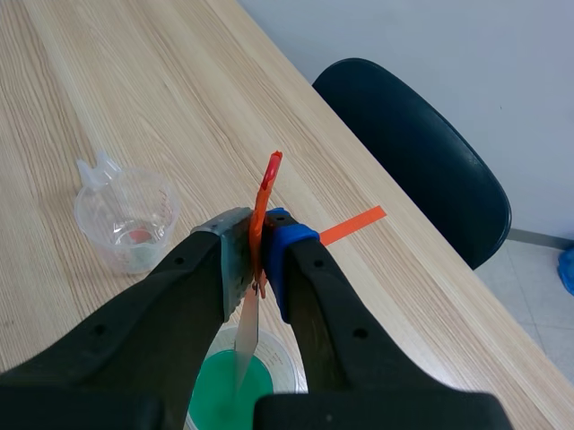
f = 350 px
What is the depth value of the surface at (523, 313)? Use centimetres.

It's about 140 cm away.

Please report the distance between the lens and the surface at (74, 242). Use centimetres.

It's roughly 39 cm from the lens.

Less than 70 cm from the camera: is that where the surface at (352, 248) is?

yep

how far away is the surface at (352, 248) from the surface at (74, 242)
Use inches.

Roughly 13 in in a straight line.

